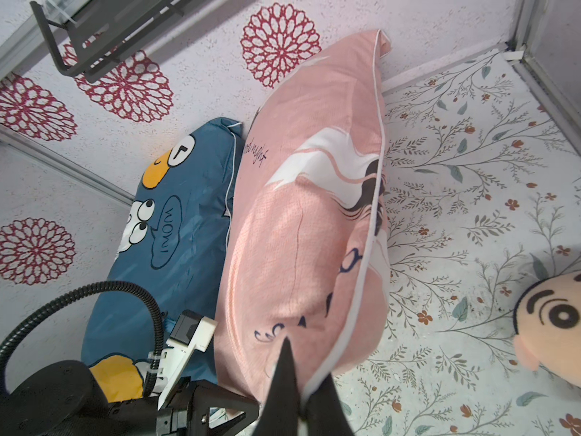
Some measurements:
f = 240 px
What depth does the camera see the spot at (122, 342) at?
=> about 52 centimetres
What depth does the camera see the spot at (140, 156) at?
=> about 77 centimetres
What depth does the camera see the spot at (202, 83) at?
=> about 58 centimetres
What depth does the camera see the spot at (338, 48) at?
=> about 47 centimetres
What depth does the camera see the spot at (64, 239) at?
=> about 76 centimetres
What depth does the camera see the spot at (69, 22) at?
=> about 46 centimetres
